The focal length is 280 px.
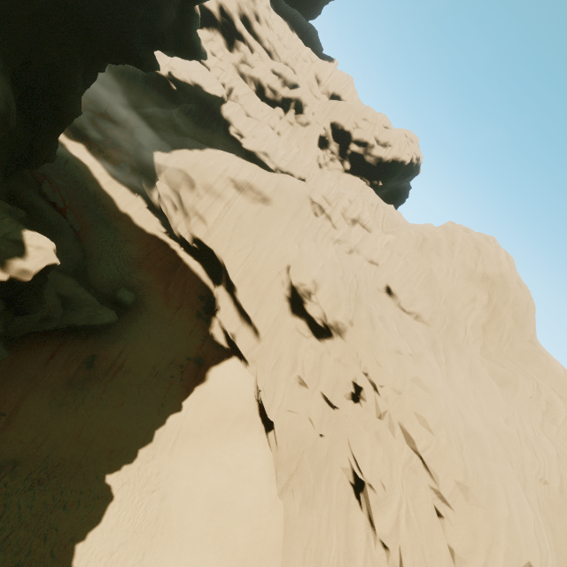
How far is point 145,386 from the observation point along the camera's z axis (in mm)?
18797

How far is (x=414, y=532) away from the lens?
14852 mm

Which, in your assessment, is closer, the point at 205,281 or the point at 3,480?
the point at 3,480

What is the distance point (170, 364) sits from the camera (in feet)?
68.2

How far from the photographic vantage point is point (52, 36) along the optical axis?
12.6 m

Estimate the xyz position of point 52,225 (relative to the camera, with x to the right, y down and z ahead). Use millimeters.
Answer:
(-14411, -3624, 17703)

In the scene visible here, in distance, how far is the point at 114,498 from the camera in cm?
1454

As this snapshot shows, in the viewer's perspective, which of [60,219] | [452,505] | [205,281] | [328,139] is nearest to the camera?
[452,505]

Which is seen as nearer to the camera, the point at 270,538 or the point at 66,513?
the point at 66,513

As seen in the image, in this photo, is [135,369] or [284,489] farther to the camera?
[135,369]

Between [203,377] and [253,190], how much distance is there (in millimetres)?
17484

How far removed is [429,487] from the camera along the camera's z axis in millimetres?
16203

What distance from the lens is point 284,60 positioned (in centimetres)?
4016

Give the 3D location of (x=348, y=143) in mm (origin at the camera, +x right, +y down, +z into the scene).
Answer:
(9094, -19488, 39594)

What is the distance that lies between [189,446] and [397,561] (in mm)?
13023

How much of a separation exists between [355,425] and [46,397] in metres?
17.9

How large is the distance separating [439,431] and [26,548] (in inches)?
825

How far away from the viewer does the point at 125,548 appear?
13484mm

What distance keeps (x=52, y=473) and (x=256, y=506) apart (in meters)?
10.5

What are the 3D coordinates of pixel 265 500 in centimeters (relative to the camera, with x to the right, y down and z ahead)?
(-105, 1257, 1645)

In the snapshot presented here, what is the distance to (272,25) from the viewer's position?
38.7 meters

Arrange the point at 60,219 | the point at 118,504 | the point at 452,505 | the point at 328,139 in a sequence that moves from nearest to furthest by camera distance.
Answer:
the point at 118,504 → the point at 452,505 → the point at 60,219 → the point at 328,139

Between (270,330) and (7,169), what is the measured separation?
18273 millimetres
